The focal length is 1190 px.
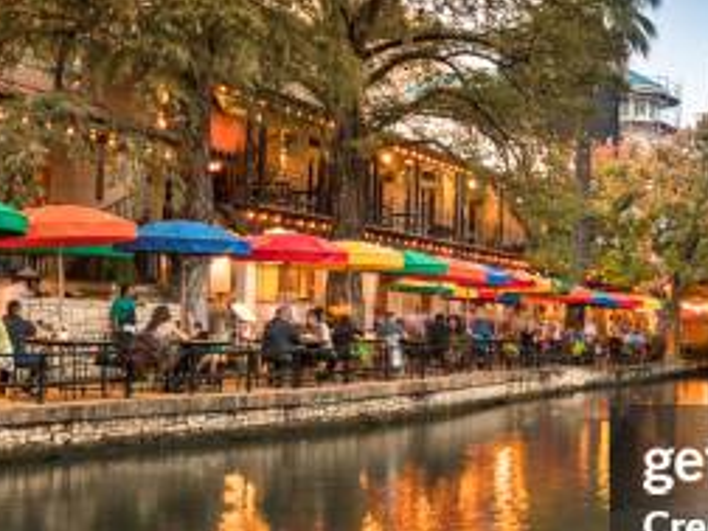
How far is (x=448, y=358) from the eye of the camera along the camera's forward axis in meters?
30.7

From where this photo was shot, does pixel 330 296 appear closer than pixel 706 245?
Yes

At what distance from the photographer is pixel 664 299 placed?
4942cm

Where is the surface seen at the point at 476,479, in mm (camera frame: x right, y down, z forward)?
(1535, 2671, 14786)

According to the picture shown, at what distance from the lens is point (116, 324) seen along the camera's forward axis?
2074cm

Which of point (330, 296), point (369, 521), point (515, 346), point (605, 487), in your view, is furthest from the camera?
point (515, 346)

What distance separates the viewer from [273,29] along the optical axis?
808 inches

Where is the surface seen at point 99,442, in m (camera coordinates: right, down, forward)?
(-3.30, 2.32, 15.88)

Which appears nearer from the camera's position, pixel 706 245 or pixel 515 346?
pixel 515 346

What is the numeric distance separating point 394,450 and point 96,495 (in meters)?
6.30

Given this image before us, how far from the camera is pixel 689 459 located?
14.0 meters

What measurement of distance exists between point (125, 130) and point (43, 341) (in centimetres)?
539

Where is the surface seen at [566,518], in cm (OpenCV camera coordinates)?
(216, 257, 1195)

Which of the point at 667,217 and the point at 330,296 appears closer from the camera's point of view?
the point at 330,296

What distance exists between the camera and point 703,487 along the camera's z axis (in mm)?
14760

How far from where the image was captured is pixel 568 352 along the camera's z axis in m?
40.9

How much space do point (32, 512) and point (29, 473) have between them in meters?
2.62

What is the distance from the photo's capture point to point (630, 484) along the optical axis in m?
13.8

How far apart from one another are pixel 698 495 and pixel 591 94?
17.8m

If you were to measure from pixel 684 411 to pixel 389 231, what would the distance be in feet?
55.2

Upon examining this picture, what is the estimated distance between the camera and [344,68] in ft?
72.4

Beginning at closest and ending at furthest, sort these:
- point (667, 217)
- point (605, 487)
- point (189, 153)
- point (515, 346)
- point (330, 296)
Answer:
point (605, 487) < point (189, 153) < point (330, 296) < point (515, 346) < point (667, 217)

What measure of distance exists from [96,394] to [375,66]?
47.3 ft
